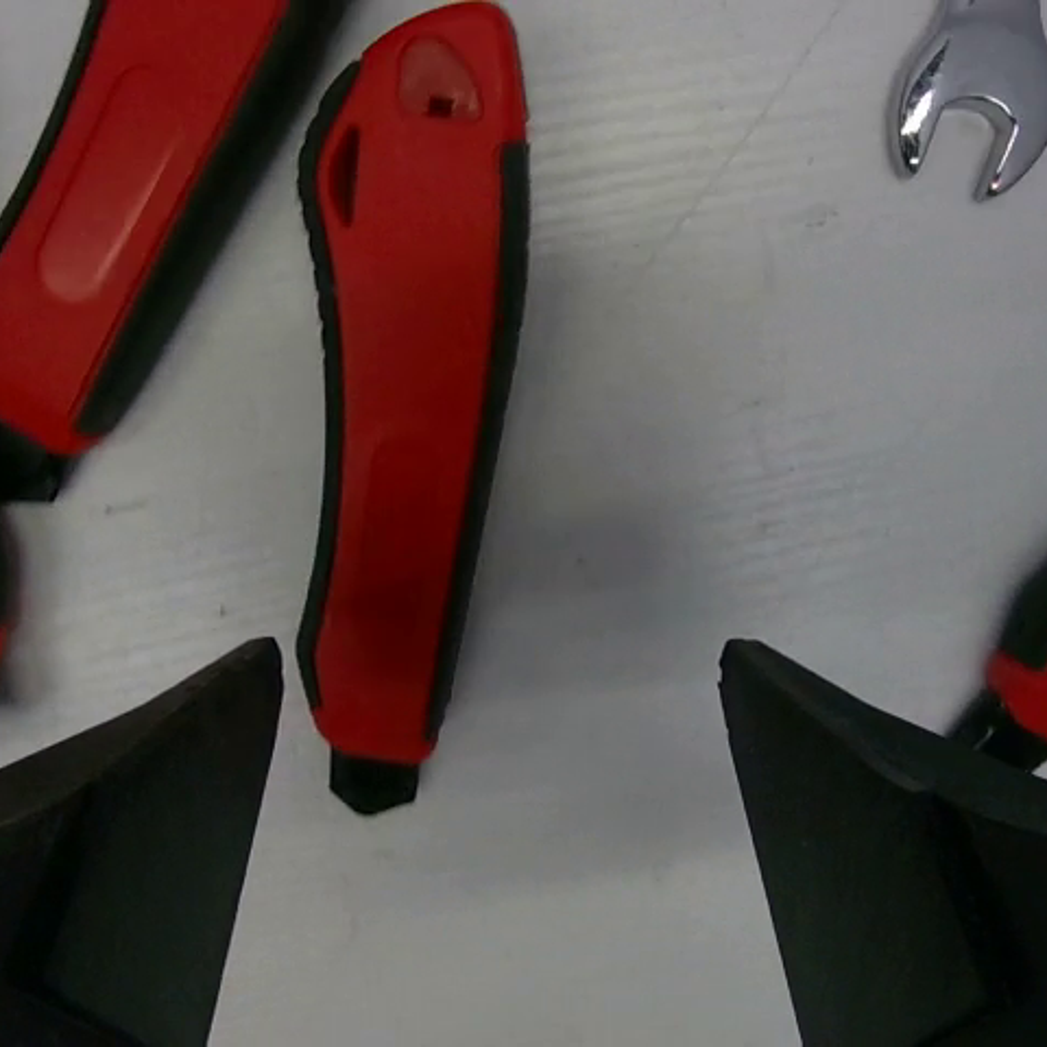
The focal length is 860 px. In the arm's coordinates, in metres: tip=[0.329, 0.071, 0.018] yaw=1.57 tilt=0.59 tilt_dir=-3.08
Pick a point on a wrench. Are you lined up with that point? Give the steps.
Wrench: at (987, 64)
Where the gripper would land: (506, 598)
Offset right in the image ≈ 0.086 m
Offset up in the image ≈ 0.101 m
Image right, in the arm's axes = (cos(yaw), sin(yaw)) = (cos(1.57), sin(1.57)) = (0.001, 1.000)
Image up, in the arm's axes = (-sin(yaw), cos(yaw)) = (-1.000, 0.001)
Move = offset right × image right + offset up × image up = 0.086 × (0.001, 1.000) + 0.101 × (-1.000, 0.001) = (-0.101, 0.086) m
Goal = tip + move = (0.329, 0.071) + (-0.101, 0.086) = (0.228, 0.157) m
Length of the move = √((-0.101)² + 0.086²) = 0.133 m
Lined up (within 0.02 m)? 0.133 ≥ 0.02, so no
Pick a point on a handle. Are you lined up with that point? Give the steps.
Handle: at (415, 162)
Where the gripper would land: (506, 598)
Offset right in the image ≈ -0.013 m
Offset up in the image ≈ 0.083 m
Image right, in the arm's axes = (cos(yaw), sin(yaw)) = (cos(1.57), sin(1.57)) = (0.001, 1.000)
Image up, in the arm's axes = (-sin(yaw), cos(yaw)) = (-1.000, 0.001)
Move = offset right × image right + offset up × image up = -0.013 × (0.001, 1.000) + 0.083 × (-1.000, 0.001) = (-0.083, -0.013) m
Goal = tip + move = (0.329, 0.071) + (-0.083, -0.013) = (0.246, 0.058) m
Length of the move = √((-0.083)² + (-0.013)²) = 0.084 m
Lined up (within 0.02 m)? 0.084 ≥ 0.02, so no
